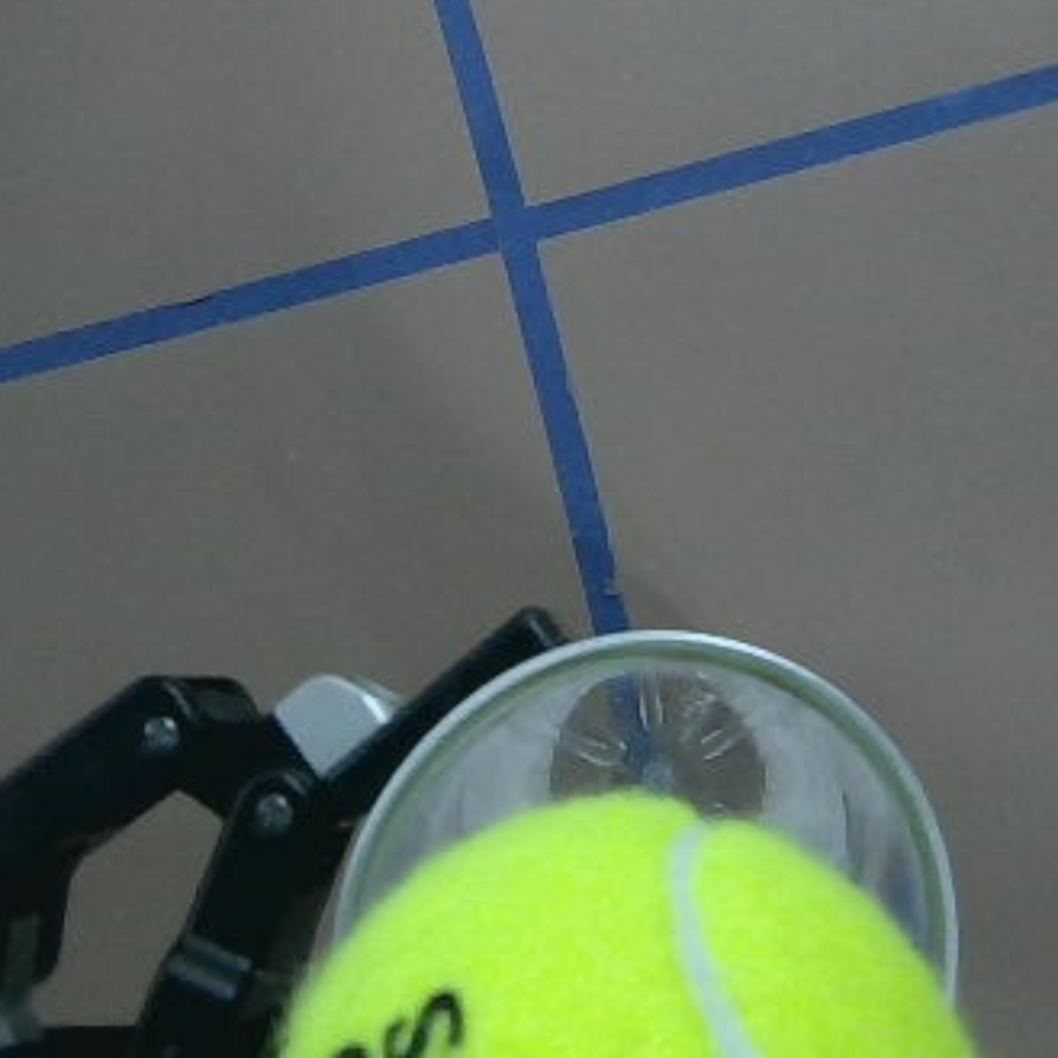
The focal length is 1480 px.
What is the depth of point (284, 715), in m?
0.204
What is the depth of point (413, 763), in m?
0.204
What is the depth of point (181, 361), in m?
0.427
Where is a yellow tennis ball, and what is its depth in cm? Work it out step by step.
Pixel: (619, 950)
Endpoints: (339, 951), (914, 951)
Size in pixels = 914 - 339 = 575 px
Physical size: about 5.1 cm
Depth = focal length * physical size / size in pixels = 1480 * 5.1 / 575 = 13.1 cm
